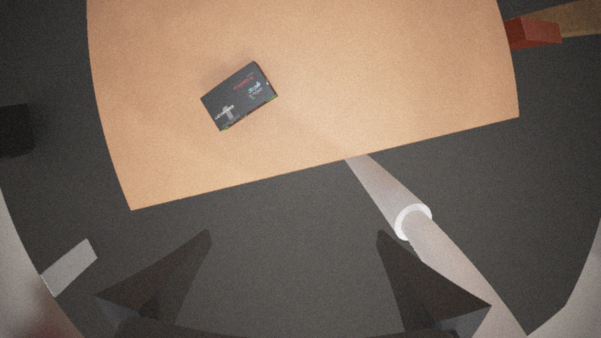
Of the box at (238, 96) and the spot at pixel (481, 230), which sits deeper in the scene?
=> the spot at pixel (481, 230)
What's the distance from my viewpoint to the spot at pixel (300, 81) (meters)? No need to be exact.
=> around 0.42 m
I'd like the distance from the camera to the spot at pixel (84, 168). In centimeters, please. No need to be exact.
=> around 144 cm
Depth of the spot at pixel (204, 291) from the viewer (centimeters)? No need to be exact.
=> around 170 cm
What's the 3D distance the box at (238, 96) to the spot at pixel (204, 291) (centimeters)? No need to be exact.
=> around 187 cm
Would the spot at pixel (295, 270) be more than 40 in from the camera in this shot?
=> yes
